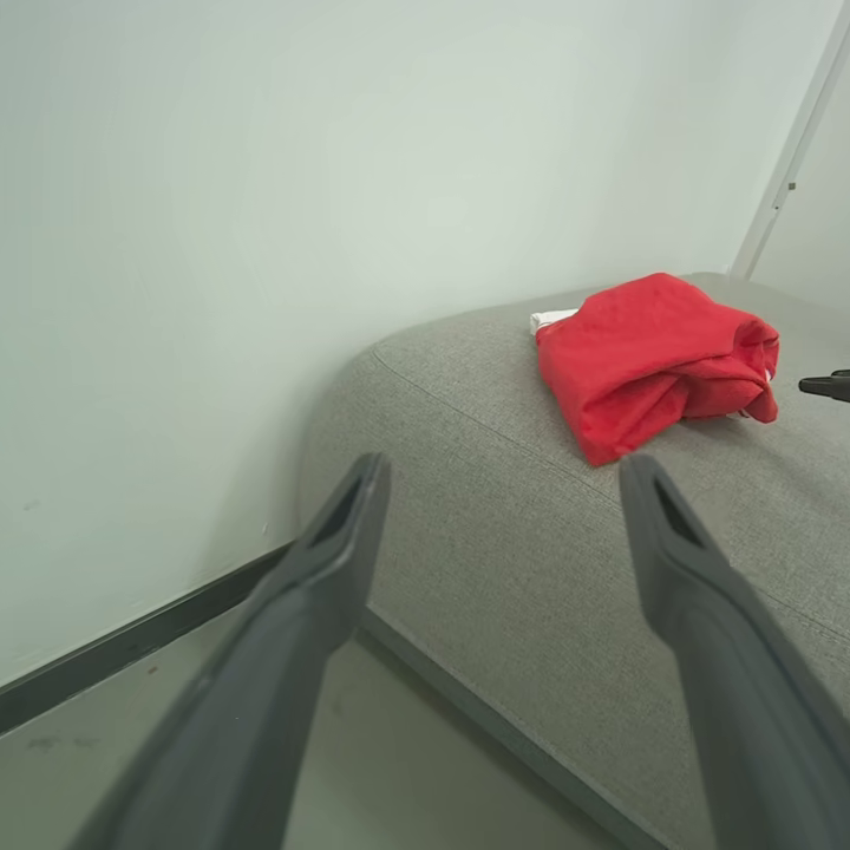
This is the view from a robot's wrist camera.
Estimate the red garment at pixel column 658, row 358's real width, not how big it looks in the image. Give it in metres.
Roughly 0.123 m.

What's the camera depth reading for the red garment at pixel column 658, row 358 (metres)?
Roughly 0.422 m.

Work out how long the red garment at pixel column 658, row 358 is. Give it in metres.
Roughly 0.192 m.

